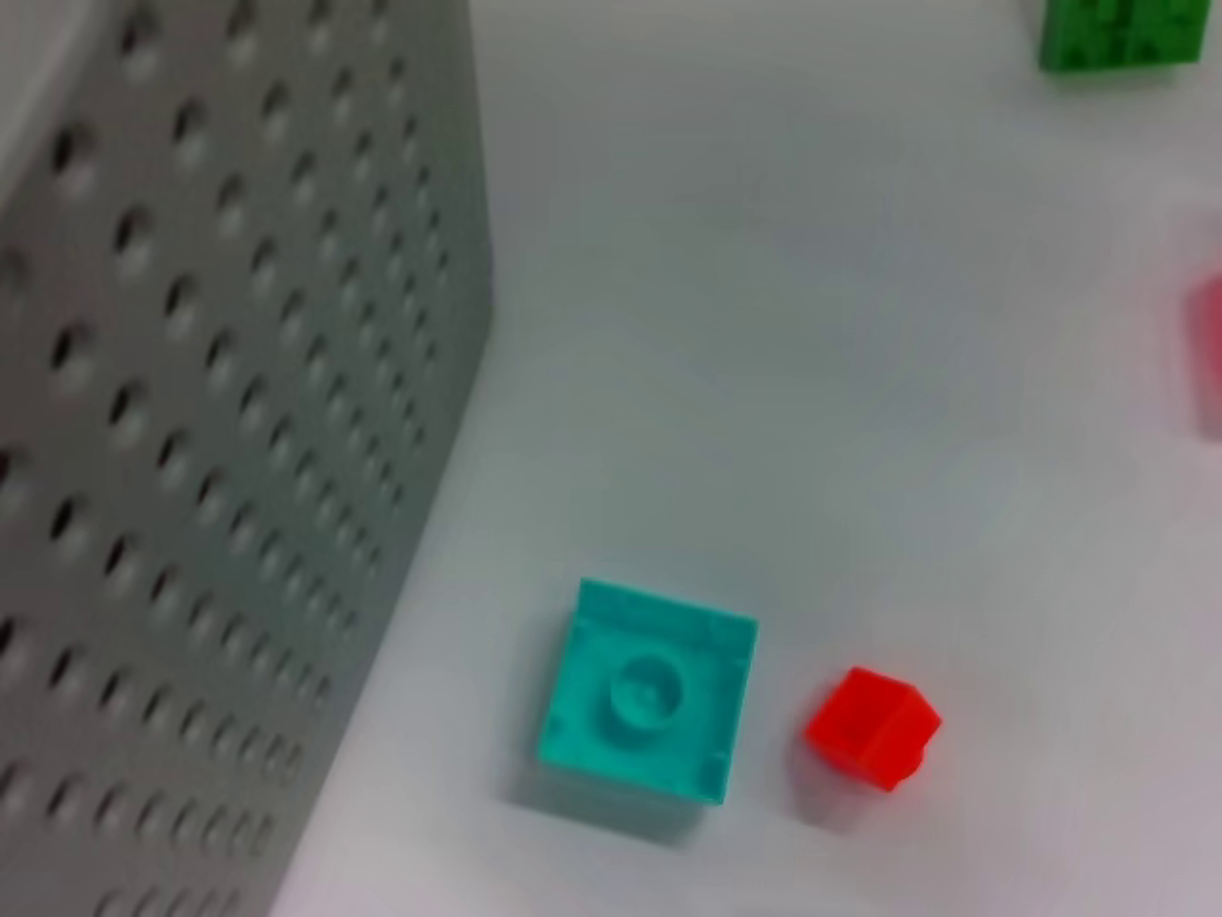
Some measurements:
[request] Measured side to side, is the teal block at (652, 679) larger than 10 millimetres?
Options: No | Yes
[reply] Yes
